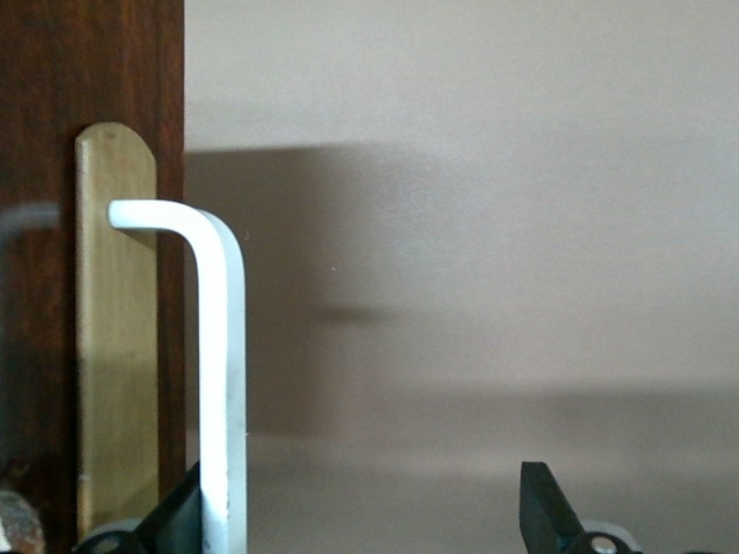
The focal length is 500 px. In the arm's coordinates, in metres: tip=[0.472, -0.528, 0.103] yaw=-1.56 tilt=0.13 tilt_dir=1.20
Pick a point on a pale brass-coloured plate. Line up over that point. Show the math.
Pale brass-coloured plate: pixel (116, 345)
Going straight down, the gripper lands at: (414, 389)
Error right in the image ~ -0.066 m
Error up in the image ~ 0.048 m
Image right, in the arm's axes = (cos(yaw), sin(yaw)) = (cos(-1.56), sin(-1.56)) = (0.011, -1.000)
Image up, in the arm's axes = (-sin(yaw), cos(yaw)) = (1.000, 0.011)
Move = error right * image right + error up * image up = -0.066 * (0.011, -1.000) + 0.048 * (1.000, 0.011) = (0.047, 0.067) m
New position = tip + move = (0.472, -0.528) + (0.047, 0.067) = (0.519, -0.461) m
Length of the move = sqrt(0.047**2 + 0.067**2) = 0.082 m
Lined up already (within 0.02 m)? 0.082 >= 0.02, so no
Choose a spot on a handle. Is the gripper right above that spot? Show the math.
Handle: pixel (220, 396)
Going straight down, the gripper lands at: (414, 389)
Error right in the image ~ -0.032 m
Error up in the image ~ 0.035 m
Image right, in the arm's axes = (cos(yaw), sin(yaw)) = (cos(-1.56), sin(-1.56)) = (0.011, -1.000)
Image up, in the arm's axes = (-sin(yaw), cos(yaw)) = (1.000, 0.011)
Move = error right * image right + error up * image up = -0.032 * (0.011, -1.000) + 0.035 * (1.000, 0.011) = (0.035, 0.032) m
New position = tip + move = (0.472, -0.528) + (0.035, 0.032) = (0.507, -0.496) m
Length of the move = sqrt(0.035**2 + 0.032**2) = 0.047 m
Lined up (within 0.02 m)? 0.047 >= 0.02, so no
